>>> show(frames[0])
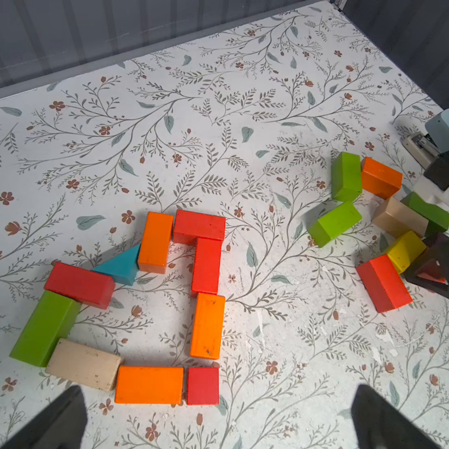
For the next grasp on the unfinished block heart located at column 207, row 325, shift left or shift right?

Left.

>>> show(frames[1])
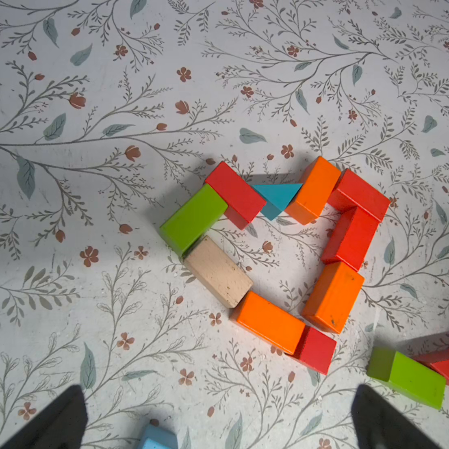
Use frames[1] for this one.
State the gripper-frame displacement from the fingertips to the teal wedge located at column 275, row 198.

57 mm right, 3 mm up and 198 mm forward.

